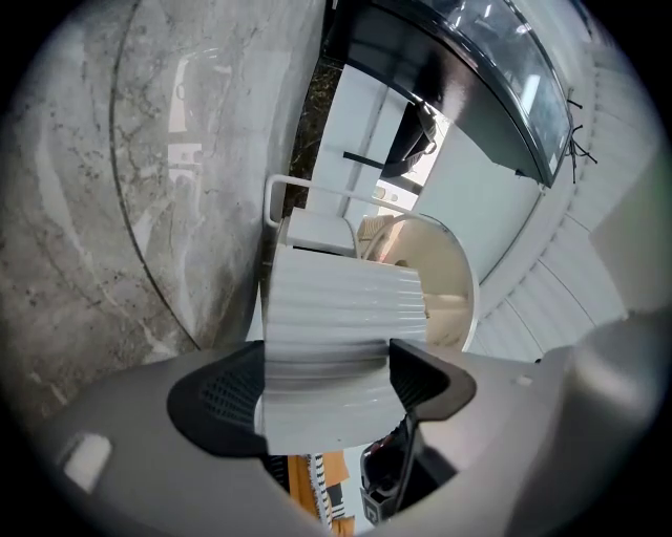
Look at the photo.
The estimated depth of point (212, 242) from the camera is 0.120 metres.
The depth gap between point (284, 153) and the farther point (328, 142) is 0.172 metres.
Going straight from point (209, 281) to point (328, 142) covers 0.692 metres.
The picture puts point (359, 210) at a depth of 0.754 metres.
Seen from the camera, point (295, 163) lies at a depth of 0.596 metres.
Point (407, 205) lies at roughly 1.012 metres from the camera.
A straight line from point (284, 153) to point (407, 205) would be 0.912 metres long.
